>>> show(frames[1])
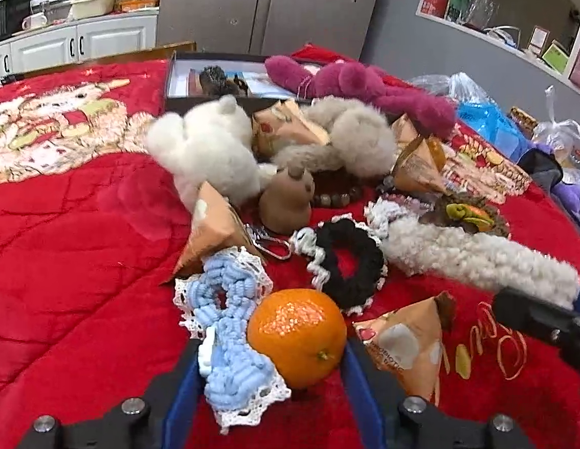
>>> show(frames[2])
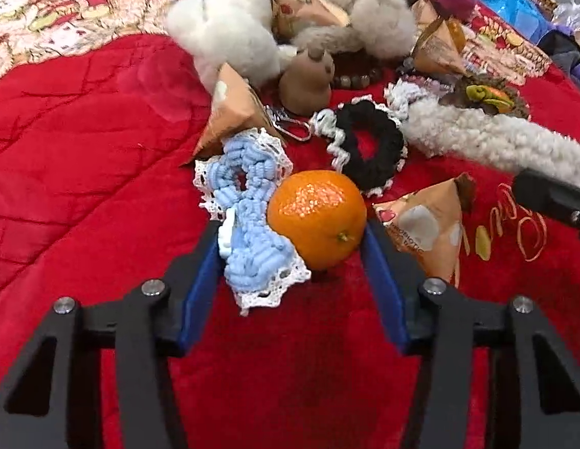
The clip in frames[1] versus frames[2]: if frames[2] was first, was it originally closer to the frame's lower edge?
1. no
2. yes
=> 1
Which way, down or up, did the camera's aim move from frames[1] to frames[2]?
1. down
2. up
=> 1
